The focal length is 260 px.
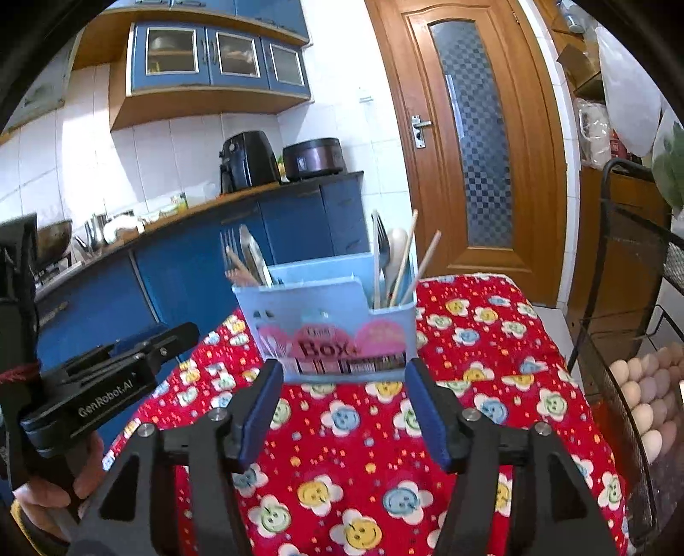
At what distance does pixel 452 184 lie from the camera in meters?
1.16

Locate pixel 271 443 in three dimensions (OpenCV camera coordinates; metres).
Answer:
(-0.073, 0.150, 0.232)

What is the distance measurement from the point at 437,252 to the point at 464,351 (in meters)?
1.17

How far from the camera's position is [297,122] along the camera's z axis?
137.7 centimetres

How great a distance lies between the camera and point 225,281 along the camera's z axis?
2.435 ft

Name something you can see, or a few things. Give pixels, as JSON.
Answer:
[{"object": "black wire rack", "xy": [633, 300]}]

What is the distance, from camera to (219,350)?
41.2cm

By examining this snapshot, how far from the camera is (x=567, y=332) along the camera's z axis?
959mm

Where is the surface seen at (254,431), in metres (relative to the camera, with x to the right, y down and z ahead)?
(-0.028, 0.043, 0.072)

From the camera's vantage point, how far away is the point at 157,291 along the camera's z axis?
0.55m

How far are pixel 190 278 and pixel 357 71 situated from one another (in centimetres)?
136.9

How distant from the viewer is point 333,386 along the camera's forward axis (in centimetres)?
28.4

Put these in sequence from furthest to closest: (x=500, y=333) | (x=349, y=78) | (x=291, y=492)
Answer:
(x=349, y=78)
(x=500, y=333)
(x=291, y=492)

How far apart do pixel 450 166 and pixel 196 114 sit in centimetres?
132.0

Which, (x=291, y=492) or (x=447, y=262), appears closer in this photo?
(x=291, y=492)

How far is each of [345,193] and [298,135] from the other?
59.0cm

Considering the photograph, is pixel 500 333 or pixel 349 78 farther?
pixel 349 78

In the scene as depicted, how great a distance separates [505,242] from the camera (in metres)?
1.17
